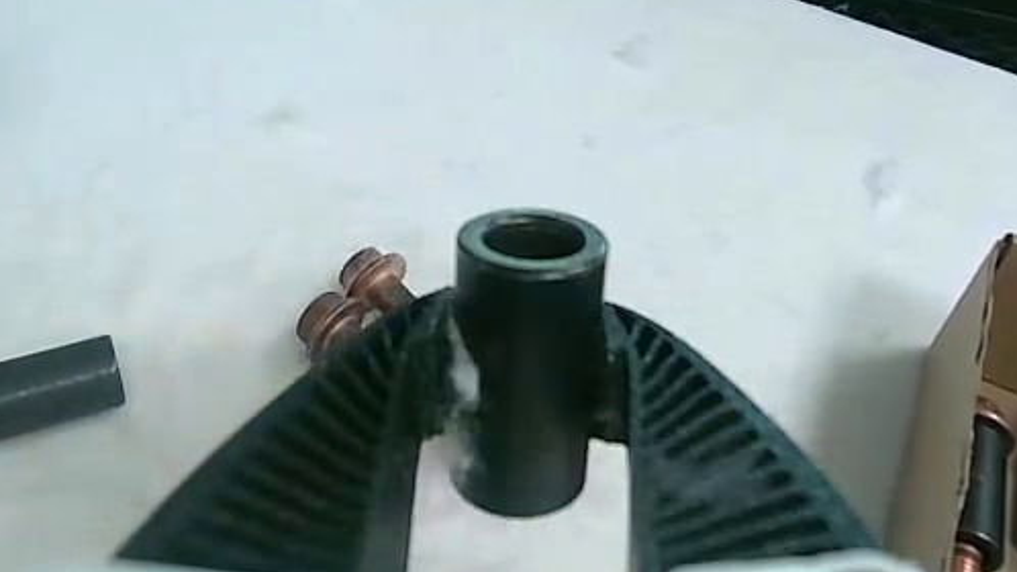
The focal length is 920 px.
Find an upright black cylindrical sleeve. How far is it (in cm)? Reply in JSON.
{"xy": [529, 274], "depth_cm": 11.7}
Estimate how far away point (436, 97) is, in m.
0.347
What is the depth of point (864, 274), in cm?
30.9
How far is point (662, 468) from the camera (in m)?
0.097
